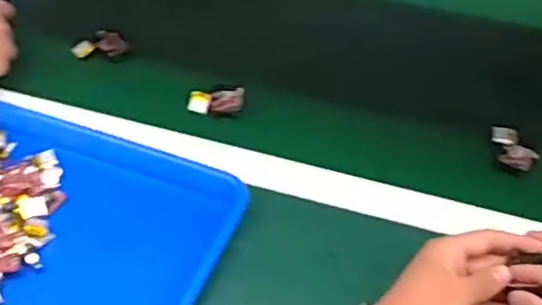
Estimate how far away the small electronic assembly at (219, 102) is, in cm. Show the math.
Opposite edges: (187, 101), (244, 101)
Actual size ≈ 6.1 cm
Size in pixels = 244 - 187 = 57 px
Focal length ≈ 650 px
Distance = focal length · actual size / size in pixels = 650 · 6.1 / 57 = 69.6 cm
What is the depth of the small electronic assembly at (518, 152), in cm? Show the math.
Opposite edges: (491, 127), (530, 170)
Actual size ≈ 5.9 cm
Size in pixels = √((530 - 491)² + (170 - 127)²) = 58 px
Distance = focal length · actual size / size in pixels = 650 · 5.9 / 58 = 66.1 cm
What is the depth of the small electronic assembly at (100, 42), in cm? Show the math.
Opposite edges: (70, 48), (130, 46)
Actual size ≈ 6.9 cm
Size in pixels = √((130 - 70)² + (48 - 46)²) = 60 px
Distance = focal length · actual size / size in pixels = 650 · 6.9 / 60 = 74.8 cm
